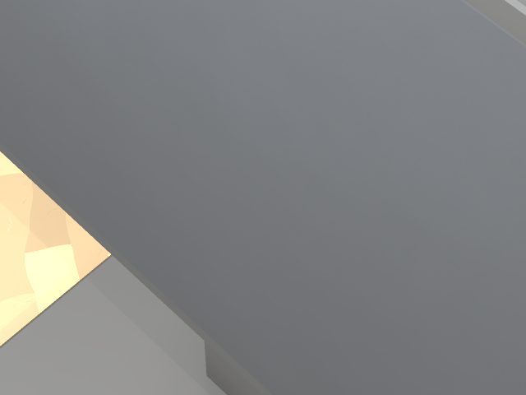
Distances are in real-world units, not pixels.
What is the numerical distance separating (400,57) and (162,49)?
118mm

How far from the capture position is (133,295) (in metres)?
0.67

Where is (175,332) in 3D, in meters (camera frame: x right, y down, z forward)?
(-0.043, 0.065, 0.656)

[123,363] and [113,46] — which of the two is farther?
[123,363]

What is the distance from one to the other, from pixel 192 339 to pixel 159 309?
0.02 meters

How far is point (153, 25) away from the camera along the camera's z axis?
0.41 metres

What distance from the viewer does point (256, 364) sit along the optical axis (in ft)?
1.78

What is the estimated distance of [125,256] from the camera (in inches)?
22.98

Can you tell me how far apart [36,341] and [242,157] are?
264 millimetres

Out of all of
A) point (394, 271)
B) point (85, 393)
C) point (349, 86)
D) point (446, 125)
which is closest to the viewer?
point (446, 125)

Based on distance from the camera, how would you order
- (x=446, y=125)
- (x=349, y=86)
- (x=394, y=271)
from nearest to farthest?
(x=446, y=125)
(x=349, y=86)
(x=394, y=271)

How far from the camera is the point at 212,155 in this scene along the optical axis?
1.447ft

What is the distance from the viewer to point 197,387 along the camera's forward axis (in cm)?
64.1

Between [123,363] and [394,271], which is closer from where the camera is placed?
[394,271]

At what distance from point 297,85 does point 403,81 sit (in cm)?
4.8

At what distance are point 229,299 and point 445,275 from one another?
16.1 centimetres

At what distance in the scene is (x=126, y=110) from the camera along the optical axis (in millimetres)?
473

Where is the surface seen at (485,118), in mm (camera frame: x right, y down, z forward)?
(51, -18, 308)

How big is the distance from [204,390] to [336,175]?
0.918 ft

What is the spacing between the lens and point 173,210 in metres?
0.50

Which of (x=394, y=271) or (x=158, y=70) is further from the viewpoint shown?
(x=158, y=70)

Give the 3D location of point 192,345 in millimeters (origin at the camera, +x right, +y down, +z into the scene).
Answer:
(-34, 71, 653)

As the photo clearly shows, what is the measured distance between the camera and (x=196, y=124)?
43.4 centimetres
